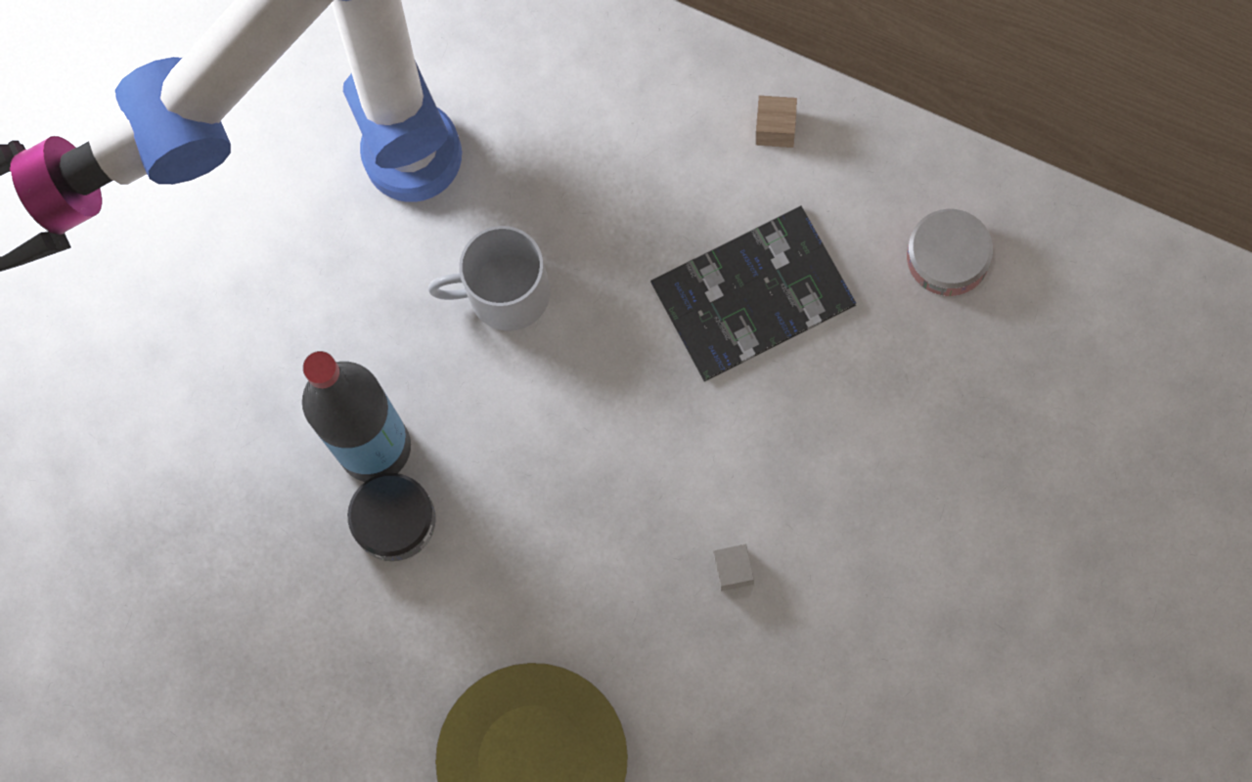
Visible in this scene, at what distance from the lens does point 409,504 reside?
2210 mm

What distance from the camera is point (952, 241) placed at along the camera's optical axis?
88.62 inches

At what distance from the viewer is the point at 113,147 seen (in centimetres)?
198.0

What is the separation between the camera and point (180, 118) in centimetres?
195.3

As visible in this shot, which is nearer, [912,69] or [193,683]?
[193,683]

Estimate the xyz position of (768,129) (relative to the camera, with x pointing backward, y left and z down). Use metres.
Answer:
(-2.288, -0.146, -0.269)

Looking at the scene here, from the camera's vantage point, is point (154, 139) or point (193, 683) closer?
point (154, 139)

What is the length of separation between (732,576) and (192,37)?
0.828 m

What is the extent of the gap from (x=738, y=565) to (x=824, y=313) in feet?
0.913

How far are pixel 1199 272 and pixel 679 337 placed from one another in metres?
0.534

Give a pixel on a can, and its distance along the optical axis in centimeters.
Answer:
[391, 517], 220.7 centimeters

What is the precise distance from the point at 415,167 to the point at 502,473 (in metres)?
0.330

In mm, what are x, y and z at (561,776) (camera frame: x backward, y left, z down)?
(-2163, 62, 375)

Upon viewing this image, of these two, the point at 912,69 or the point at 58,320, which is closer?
the point at 58,320

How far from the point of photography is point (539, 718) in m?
2.179

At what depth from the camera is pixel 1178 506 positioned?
220.5 cm

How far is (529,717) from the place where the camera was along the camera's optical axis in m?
2.180

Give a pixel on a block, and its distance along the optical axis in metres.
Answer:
(734, 567), 2.185 metres

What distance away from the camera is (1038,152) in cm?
294.9
